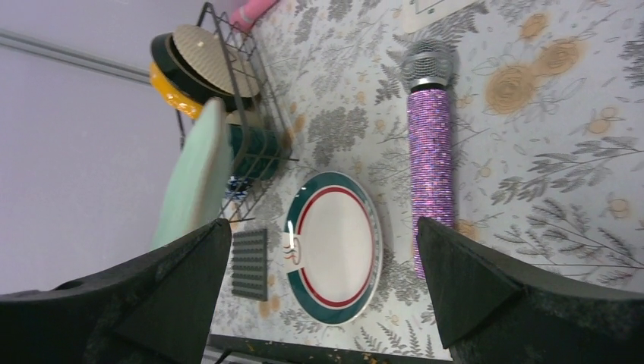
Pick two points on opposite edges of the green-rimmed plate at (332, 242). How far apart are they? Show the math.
True size ≈ 19.6 cm
Edges: (332, 172), (332, 324)
Size in the image = 324 − 172 = 152 px
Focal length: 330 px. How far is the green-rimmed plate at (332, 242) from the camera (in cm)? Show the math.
Distance from the camera = focal length × true size / size in the image = 330 × 19.6 / 152 = 42.6 cm
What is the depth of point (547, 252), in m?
0.260
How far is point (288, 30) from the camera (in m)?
0.614
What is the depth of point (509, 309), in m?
0.075
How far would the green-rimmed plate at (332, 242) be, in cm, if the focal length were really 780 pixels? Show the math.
Distance from the camera = focal length × true size / size in the image = 780 × 19.6 / 152 = 100.6 cm
